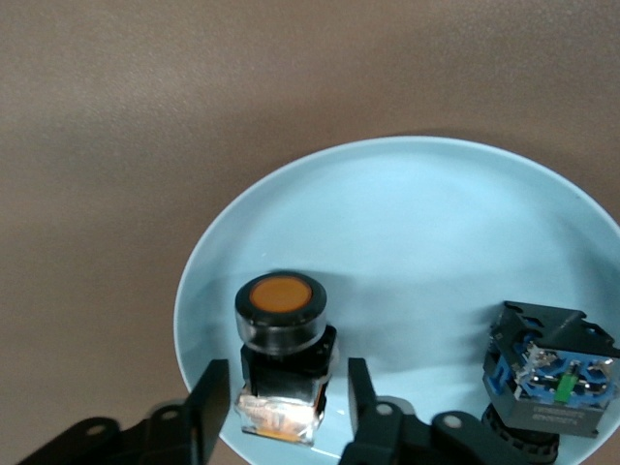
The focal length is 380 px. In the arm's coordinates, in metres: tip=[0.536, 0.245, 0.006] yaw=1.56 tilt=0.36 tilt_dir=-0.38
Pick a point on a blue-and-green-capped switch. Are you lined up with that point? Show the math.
Blue-and-green-capped switch: pixel (552, 377)
Going straight down, the gripper lands at: (289, 378)
Offset right in the picture ≈ 0.098 m
Offset up in the picture ≈ 0.024 m
Picture right, in the arm's axes = (cos(yaw), sin(yaw)) = (cos(1.56), sin(1.56)) = (0.011, 1.000)
Picture up, in the arm's axes = (-sin(yaw), cos(yaw)) = (-1.000, 0.011)
Move = offset right × picture right + offset up × picture up = 0.098 × (0.011, 1.000) + 0.024 × (-1.000, 0.011) = (-0.023, 0.098) m
Goal = tip + move = (0.536, 0.245) + (-0.023, 0.098) = (0.513, 0.343) m
Length of the move = √((-0.023)² + 0.098²) = 0.101 m
Lined up (within 0.02 m)? 0.101 ≥ 0.02, so no
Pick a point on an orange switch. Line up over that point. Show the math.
Orange switch: pixel (280, 359)
Going straight down, the gripper lands at: (289, 378)
Offset right in the picture ≈ 0.000 m
Offset up in the picture ≈ 0.022 m
Picture right, in the arm's axes = (cos(yaw), sin(yaw)) = (cos(1.56), sin(1.56)) = (0.011, 1.000)
Picture up, in the arm's axes = (-sin(yaw), cos(yaw)) = (-1.000, 0.011)
Move = offset right × picture right + offset up × picture up = 0.000 × (0.011, 1.000) + 0.022 × (-1.000, 0.011) = (-0.022, 0.000) m
Goal = tip + move = (0.536, 0.245) + (-0.022, 0.000) = (0.514, 0.245) m
Length of the move = √((-0.022)² + 0.000²) = 0.022 m
Already lined up (within 0.02 m)? 0.022 ≥ 0.02, so no
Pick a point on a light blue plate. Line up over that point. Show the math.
Light blue plate: pixel (416, 243)
Going straight down, the gripper lands at: (289, 378)
Offset right in the picture ≈ 0.049 m
Offset up in the picture ≈ 0.062 m
Picture right, in the arm's axes = (cos(yaw), sin(yaw)) = (cos(1.56), sin(1.56)) = (0.011, 1.000)
Picture up, in the arm's axes = (-sin(yaw), cos(yaw)) = (-1.000, 0.011)
Move = offset right × picture right + offset up × picture up = 0.049 × (0.011, 1.000) + 0.062 × (-1.000, 0.011) = (-0.061, 0.050) m
Goal = tip + move = (0.536, 0.245) + (-0.061, 0.050) = (0.475, 0.295) m
Length of the move = √((-0.061)² + 0.050²) = 0.079 m
Already lined up (within 0.02 m)? 0.079 ≥ 0.02, so no
